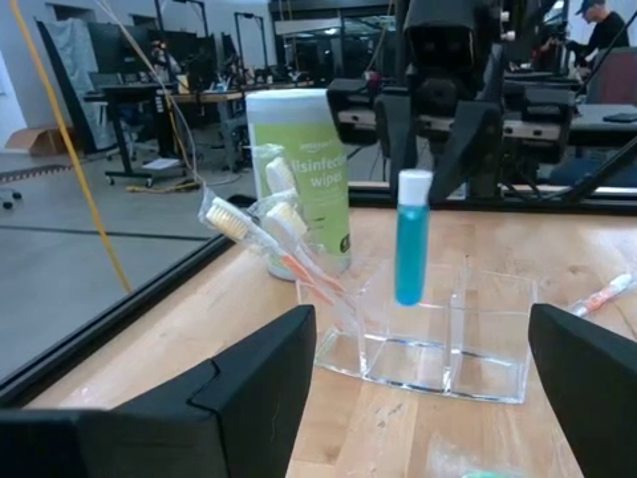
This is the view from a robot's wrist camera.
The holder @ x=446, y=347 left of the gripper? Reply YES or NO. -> NO.
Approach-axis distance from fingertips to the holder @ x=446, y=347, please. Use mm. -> Around 239 millimetres.
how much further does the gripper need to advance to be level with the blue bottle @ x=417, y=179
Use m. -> Around 0.178 metres.
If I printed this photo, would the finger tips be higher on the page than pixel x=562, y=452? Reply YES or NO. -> YES.
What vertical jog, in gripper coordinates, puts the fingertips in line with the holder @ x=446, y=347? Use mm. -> Down: 166 millimetres.
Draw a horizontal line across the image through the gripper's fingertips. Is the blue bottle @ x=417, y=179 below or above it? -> Above.
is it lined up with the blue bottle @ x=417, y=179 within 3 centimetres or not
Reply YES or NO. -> YES.
